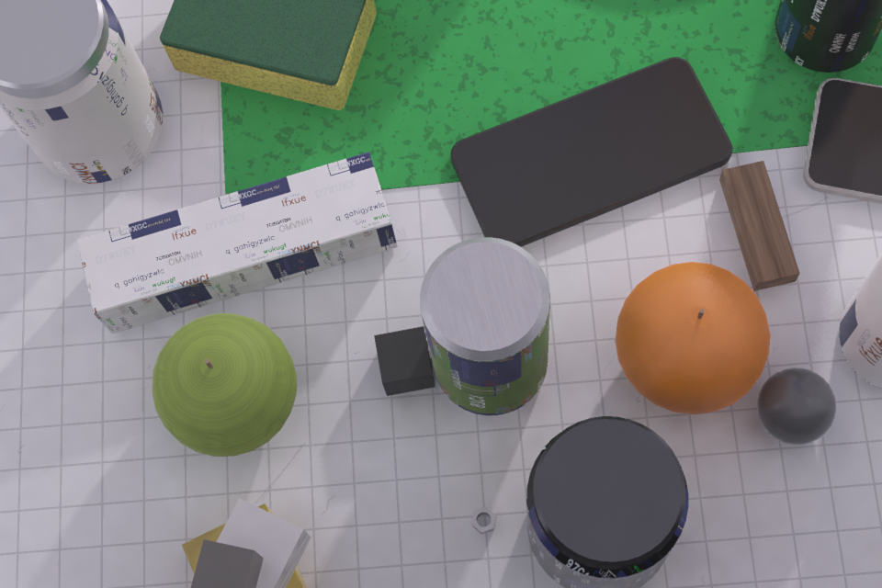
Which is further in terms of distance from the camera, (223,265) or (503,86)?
(503,86)

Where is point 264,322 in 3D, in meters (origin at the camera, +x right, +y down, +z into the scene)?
(-0.105, 0.017, 0.858)

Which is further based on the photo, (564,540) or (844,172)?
(844,172)

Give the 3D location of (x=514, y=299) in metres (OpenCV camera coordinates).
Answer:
(0.037, 0.003, 0.725)

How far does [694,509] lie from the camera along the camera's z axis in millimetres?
807

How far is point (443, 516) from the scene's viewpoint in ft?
2.672

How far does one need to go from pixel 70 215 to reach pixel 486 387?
29.6 centimetres

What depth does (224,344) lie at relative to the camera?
779mm

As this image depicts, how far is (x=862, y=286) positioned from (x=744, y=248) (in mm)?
84

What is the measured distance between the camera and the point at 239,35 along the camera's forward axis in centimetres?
87.3

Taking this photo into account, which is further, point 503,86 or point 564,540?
point 503,86

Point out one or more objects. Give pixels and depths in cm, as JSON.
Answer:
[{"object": "phone", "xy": [591, 152], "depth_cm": 87.0}, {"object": "ball", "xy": [797, 406], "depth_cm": 78.0}]

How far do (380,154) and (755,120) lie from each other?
0.230 m

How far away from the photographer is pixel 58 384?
2.798 ft

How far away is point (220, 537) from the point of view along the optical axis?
0.762 m

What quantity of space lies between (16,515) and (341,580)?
19.2 cm

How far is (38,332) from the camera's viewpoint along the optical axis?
0.864 metres

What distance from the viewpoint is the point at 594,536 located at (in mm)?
701
